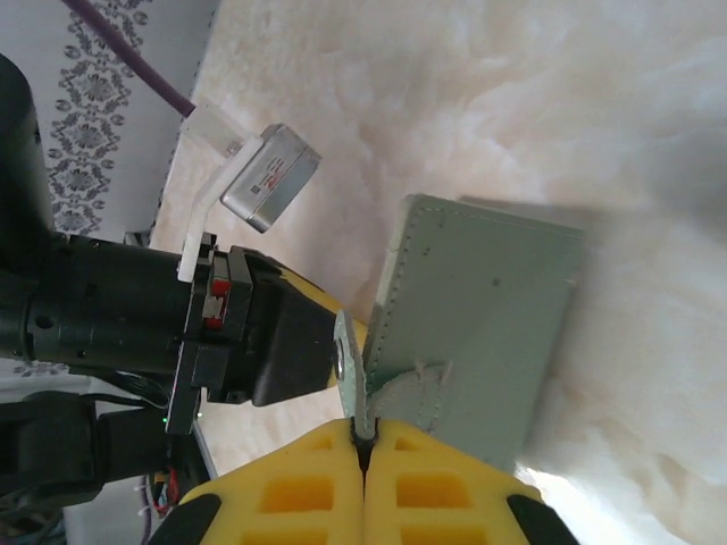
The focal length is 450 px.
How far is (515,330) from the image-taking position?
147 millimetres

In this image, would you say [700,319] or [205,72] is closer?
[700,319]

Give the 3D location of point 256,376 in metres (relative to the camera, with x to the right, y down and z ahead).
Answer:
(-0.051, 0.047, 0.210)

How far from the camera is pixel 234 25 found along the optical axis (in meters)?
0.405

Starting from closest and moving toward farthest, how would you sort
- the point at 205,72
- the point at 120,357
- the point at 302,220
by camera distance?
the point at 120,357 < the point at 302,220 < the point at 205,72

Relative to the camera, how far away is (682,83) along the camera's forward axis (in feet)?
0.483

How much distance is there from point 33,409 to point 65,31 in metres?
0.380

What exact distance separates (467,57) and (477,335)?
14.4 cm

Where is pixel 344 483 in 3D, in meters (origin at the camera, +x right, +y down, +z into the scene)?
(-0.003, 0.031, 0.067)

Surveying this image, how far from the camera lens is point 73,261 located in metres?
0.179

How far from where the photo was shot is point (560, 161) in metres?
0.176

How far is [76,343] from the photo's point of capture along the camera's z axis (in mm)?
178

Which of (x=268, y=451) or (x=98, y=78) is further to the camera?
(x=98, y=78)

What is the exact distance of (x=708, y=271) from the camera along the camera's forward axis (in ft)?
0.457

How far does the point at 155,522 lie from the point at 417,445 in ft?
1.632

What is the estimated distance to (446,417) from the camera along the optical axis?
0.464 feet

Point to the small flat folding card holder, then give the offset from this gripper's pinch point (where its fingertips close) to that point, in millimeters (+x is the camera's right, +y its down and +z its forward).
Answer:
(477, 318), offset (34, -23, 44)

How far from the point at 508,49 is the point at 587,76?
0.041 m
